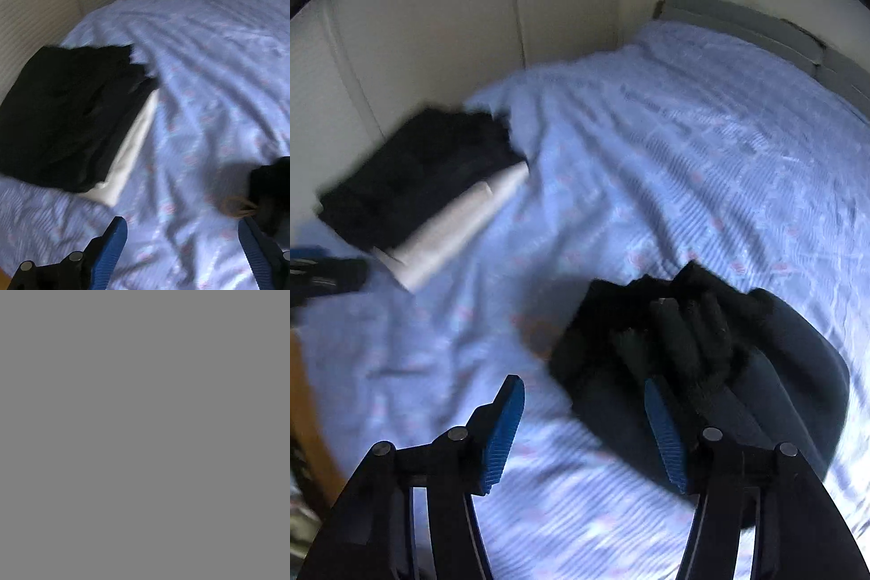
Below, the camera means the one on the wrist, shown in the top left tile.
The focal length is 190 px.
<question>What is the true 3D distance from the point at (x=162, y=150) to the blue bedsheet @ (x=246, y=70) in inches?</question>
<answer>10.9 in.</answer>
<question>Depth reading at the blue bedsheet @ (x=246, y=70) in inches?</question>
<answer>14.4 in.</answer>
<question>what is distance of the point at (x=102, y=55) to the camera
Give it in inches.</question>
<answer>11.8 in.</answer>
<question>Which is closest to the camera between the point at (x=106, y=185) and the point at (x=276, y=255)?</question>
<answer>The point at (x=276, y=255).</answer>
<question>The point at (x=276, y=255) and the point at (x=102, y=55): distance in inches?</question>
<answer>13.6 in.</answer>
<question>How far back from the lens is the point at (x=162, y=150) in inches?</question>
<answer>12.0 in.</answer>
